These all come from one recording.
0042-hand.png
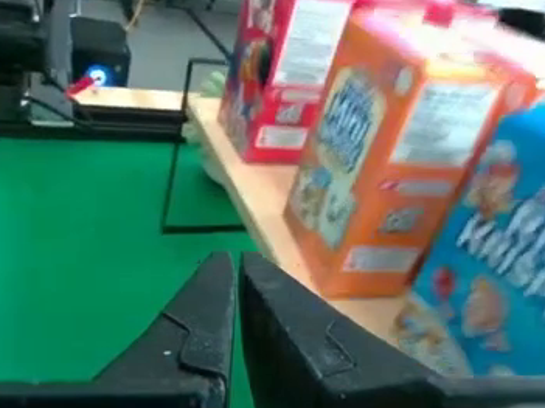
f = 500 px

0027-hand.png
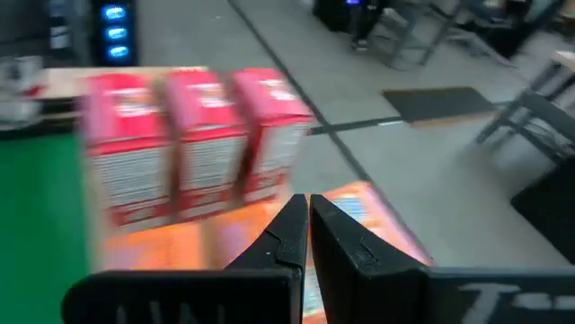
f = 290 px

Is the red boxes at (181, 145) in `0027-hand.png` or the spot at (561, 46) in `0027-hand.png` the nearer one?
the red boxes at (181, 145) in `0027-hand.png`
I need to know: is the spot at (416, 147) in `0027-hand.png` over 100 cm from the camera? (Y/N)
Y
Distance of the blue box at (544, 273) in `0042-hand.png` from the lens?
15.7 cm
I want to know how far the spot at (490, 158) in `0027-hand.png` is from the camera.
228.1 cm
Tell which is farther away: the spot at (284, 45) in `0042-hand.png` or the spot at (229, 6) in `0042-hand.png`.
the spot at (229, 6) in `0042-hand.png`
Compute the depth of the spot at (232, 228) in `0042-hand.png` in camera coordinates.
53.5 cm
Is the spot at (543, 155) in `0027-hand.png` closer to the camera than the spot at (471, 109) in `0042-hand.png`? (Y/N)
N
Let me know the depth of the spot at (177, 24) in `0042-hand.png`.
415.4 cm
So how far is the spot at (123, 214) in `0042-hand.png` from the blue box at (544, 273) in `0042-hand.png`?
42.0 cm
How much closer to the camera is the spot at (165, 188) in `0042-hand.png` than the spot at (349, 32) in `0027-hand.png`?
274.2 cm
